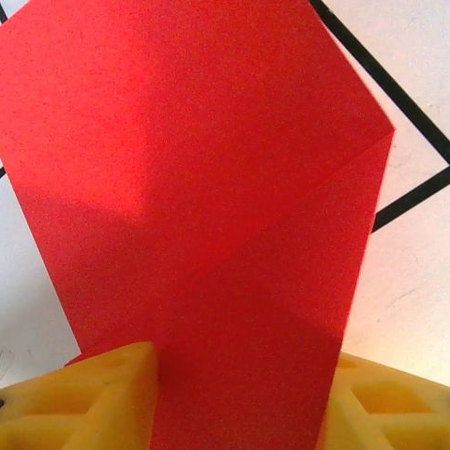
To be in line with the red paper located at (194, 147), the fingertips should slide 0.009 m to the left.
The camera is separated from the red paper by 0.104 m.
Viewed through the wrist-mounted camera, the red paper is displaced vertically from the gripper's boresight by 0.046 m up.
